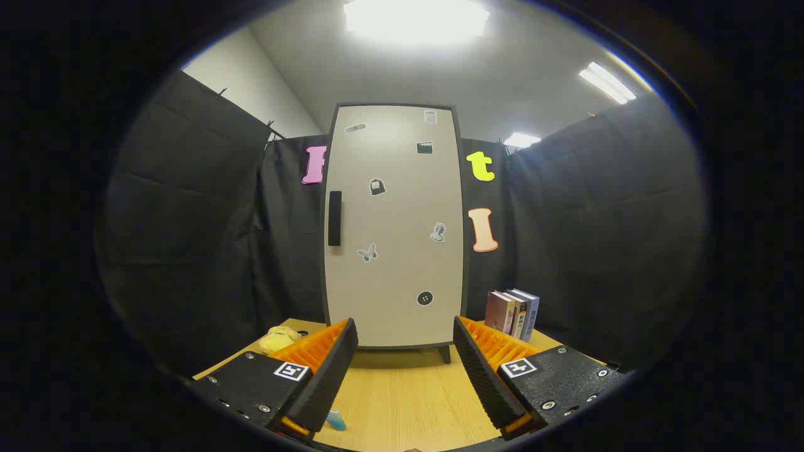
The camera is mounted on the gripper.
Query: The tall pale cabinet at pixel [394, 226] wider than 140 mm?
A. Yes
B. No
Result: A
Query: On the screen, to get to the yellow soft toy, which vertical direction does the dark vertical handle need to take?
A. down
B. up
Result: A
Query: quick one: in the image, would the yellow soft toy go down or up to get to the tall pale cabinet at pixel [394, 226]?
A. down
B. up
Result: B
